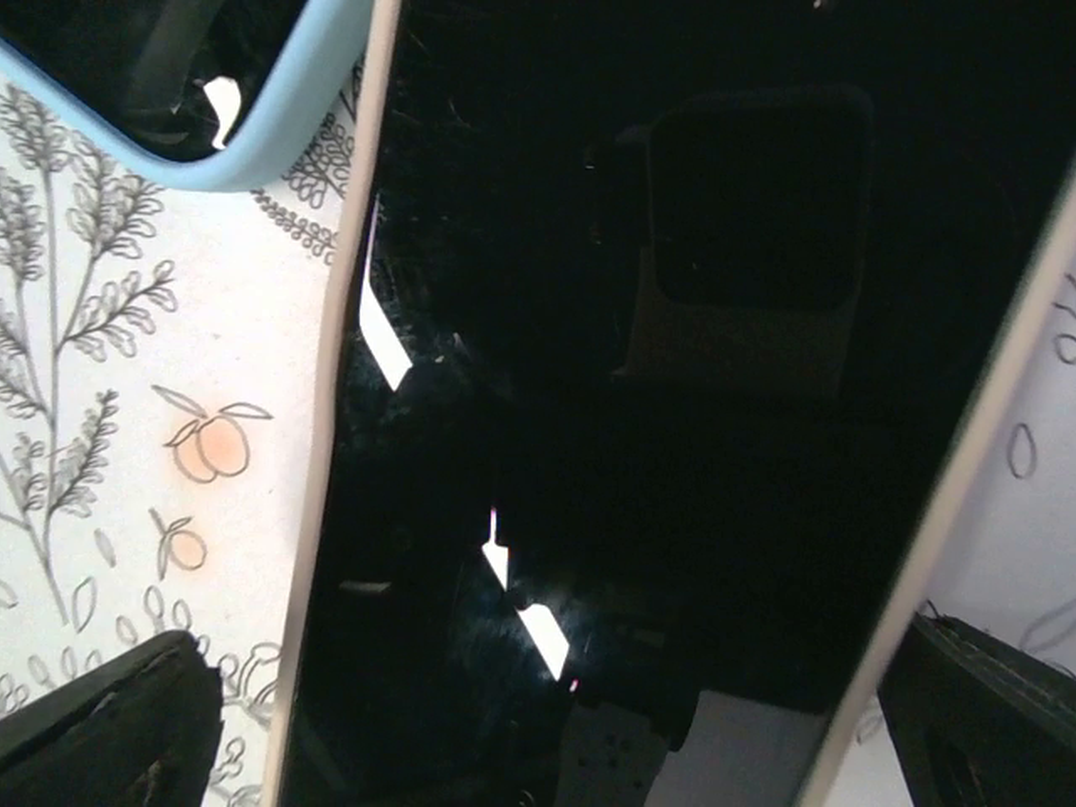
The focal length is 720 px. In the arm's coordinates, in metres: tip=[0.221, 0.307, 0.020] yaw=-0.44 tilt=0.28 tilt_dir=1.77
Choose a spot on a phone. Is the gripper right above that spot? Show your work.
Phone: pixel (705, 205)
Going straight down, the gripper lands at: (573, 633)
Offset right in the image ≈ 0.017 m
Offset up in the image ≈ 0.059 m
Image right, in the arm's axes = (cos(yaw), sin(yaw)) = (cos(-0.44), sin(-0.44)) = (0.905, -0.426)
Image up, in the arm's axes = (-sin(yaw), cos(yaw)) = (0.426, 0.905)
Move = offset right * image right + offset up * image up = 0.017 * (0.905, -0.426) + 0.059 * (0.426, 0.905) = (0.041, 0.046) m
Goal = tip + move = (0.221, 0.307) + (0.041, 0.046) = (0.262, 0.353) m
Distance to move = sqrt(0.041^2 + 0.046^2) = 0.062 m
Lined up (within 0.02 m)? 0.062 >= 0.02, so no
